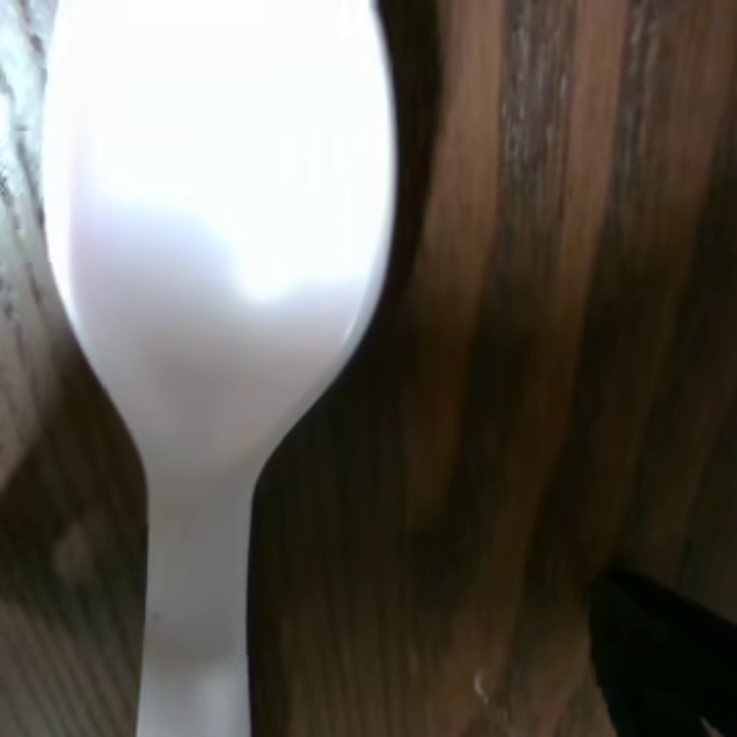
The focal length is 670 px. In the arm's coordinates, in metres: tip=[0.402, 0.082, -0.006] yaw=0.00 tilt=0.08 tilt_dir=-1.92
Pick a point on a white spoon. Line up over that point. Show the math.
White spoon: at (220, 160)
Going straight down, the gripper lands at: (266, 583)
Gap right in the image ≈ -0.005 m
Gap up in the image ≈ 0.062 m
Image right, in the arm's axes = (cos(yaw), sin(yaw)) = (cos(0.00), sin(0.00)) = (1.000, 0.000)
Image up, in the arm's axes = (-sin(yaw), cos(yaw)) = (0.000, 1.000)
Move = gap right · image right + gap up · image up = -0.005 · (1.000, 0.000) + 0.062 · (0.000, 1.000) = (-0.005, 0.062) m
Target = tip + move = (0.402, 0.082) + (-0.005, 0.062) = (0.397, 0.144) m
Length of the move = √((-0.005)² + 0.062²) = 0.062 m
Already lined up (within 0.02 m)? 0.062 ≥ 0.02, so no
